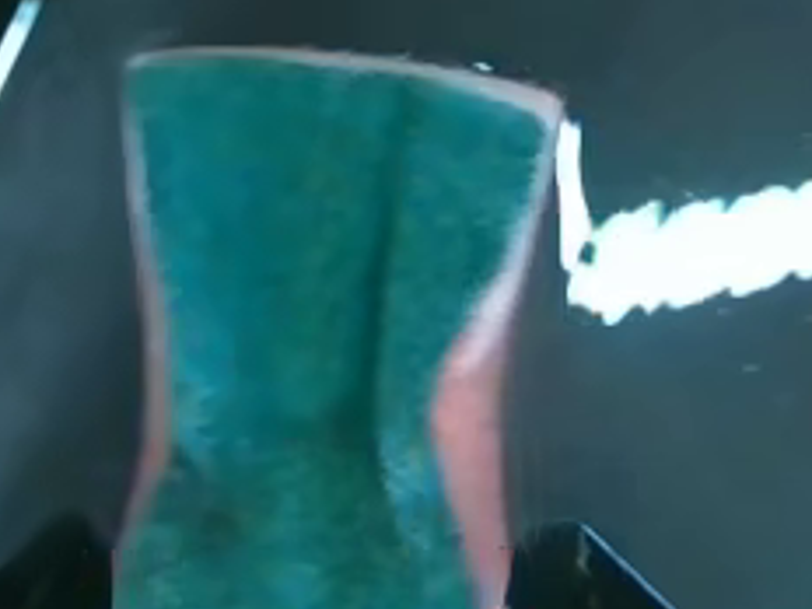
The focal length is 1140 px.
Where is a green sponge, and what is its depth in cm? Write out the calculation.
Location: (337, 173)
Edges: (148, 419), (494, 434)
Apparent span = sqrt((494 - 148)^2 + (434 - 419)^2) = 346 px
Physical span ≈ 4.3 cm
Depth = focal length * physical span / apparent span = 1140 * 4.3 / 346 = 14.2 cm
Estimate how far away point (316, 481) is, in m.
0.135
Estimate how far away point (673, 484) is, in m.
0.156
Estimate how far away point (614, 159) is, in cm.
15.7
